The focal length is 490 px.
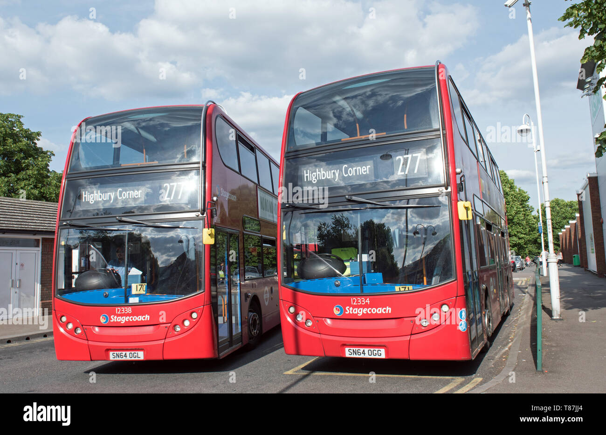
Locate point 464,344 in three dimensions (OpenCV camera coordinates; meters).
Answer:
(2.06, 1.63, 6.25)

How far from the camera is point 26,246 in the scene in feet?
57.5

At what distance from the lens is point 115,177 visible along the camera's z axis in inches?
308

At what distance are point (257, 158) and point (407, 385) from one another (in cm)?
653

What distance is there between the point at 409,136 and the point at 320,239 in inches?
75.7

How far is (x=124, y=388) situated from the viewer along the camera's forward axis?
6.96 meters

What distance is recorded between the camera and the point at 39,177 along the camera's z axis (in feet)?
102

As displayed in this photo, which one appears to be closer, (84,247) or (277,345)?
(84,247)

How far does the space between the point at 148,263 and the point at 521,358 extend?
595cm

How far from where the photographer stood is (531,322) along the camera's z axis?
37.9 ft

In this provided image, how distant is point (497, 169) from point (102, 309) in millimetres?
12637

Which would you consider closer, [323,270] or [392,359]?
[323,270]

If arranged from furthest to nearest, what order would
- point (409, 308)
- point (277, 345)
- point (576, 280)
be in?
point (576, 280) > point (277, 345) > point (409, 308)

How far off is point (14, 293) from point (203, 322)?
1305cm

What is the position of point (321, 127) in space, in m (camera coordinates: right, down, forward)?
(0.28, -1.39, 7.49)

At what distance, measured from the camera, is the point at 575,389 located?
5.79 m

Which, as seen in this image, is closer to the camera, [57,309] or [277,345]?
[57,309]

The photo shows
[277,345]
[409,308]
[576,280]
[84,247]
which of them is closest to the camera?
[409,308]

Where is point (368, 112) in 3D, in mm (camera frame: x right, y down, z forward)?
(974, -1563, 7254)

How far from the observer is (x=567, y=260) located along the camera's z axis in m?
67.2

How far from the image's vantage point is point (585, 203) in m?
33.9

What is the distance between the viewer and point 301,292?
7.15 meters

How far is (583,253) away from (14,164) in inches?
1647
